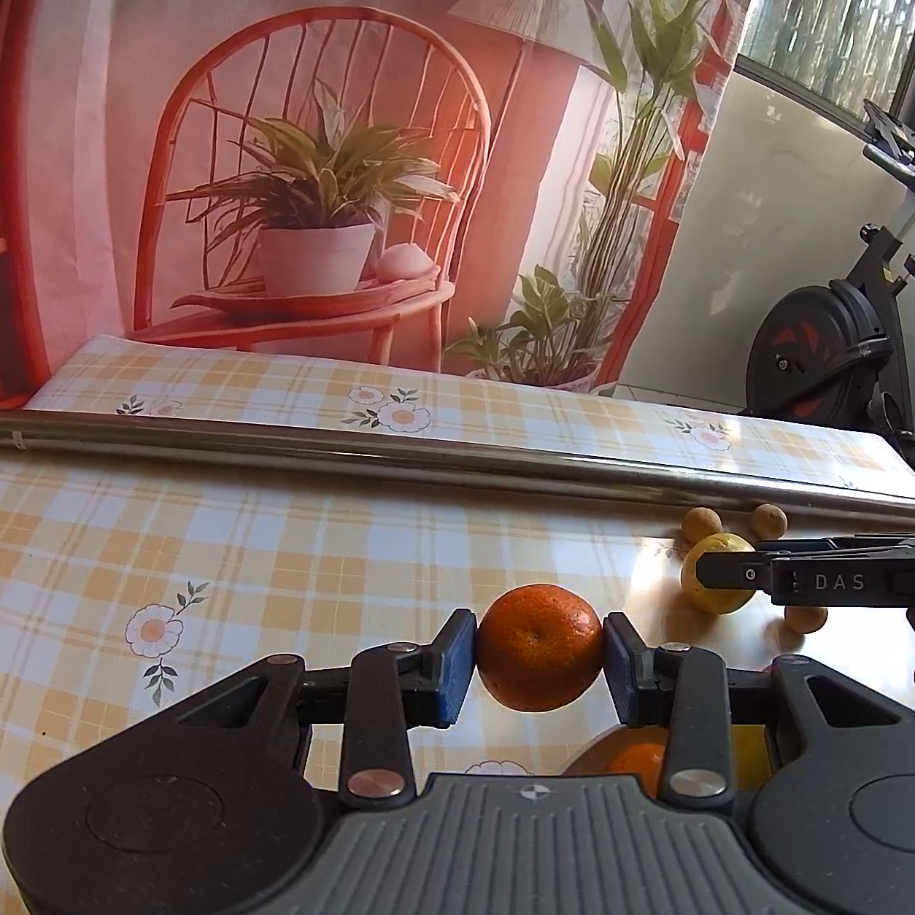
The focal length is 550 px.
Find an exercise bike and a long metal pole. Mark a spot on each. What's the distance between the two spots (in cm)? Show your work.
Exercise bike: pixel (828, 360), depth ~ 109.7 cm
Long metal pole: pixel (390, 459), depth ~ 30.9 cm
Gap across the image ~ 81.3 cm
Depth gap = 109.7 - 30.9 = 78.8 cm
Total distance = sqrt(gap across the image**2 + depth gap**2) = sqrt(81.3**2 + 78.8**2) = 113.2 cm
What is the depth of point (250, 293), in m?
0.50
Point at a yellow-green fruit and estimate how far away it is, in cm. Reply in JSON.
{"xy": [711, 600], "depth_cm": 28.6}
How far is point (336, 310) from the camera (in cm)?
57.9
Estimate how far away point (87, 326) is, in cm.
37.6
